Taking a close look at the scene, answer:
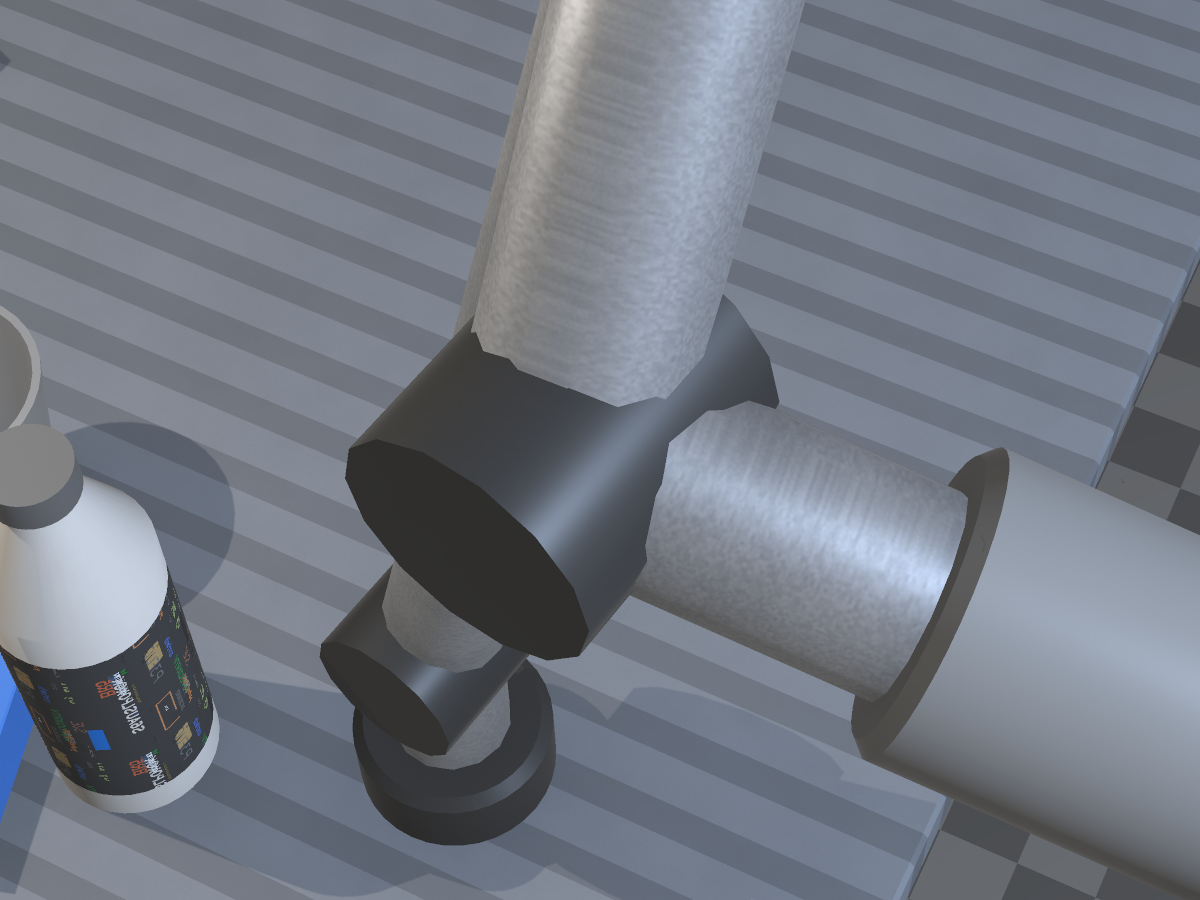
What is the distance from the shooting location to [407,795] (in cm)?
81.2

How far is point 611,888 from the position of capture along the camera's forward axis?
827mm

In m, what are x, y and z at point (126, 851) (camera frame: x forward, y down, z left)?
(0.839, 0.143, 0.169)

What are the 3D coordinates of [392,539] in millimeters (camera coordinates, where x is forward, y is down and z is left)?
(428, 16, 38)

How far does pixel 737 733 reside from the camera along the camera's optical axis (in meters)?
0.860

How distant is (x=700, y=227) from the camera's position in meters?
0.391

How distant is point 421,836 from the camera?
0.832 metres

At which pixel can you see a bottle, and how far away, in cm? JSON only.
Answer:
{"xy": [97, 632], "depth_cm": 74.3}

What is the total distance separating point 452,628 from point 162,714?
0.141 m

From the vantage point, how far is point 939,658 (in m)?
0.398

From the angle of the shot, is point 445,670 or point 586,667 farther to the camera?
point 586,667

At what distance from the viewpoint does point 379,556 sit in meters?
0.905

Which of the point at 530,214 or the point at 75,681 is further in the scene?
the point at 75,681

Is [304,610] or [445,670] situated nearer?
[445,670]

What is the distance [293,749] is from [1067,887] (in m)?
0.822

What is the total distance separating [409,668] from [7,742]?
0.604ft

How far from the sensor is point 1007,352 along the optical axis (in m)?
0.952

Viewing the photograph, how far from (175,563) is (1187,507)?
0.992 m
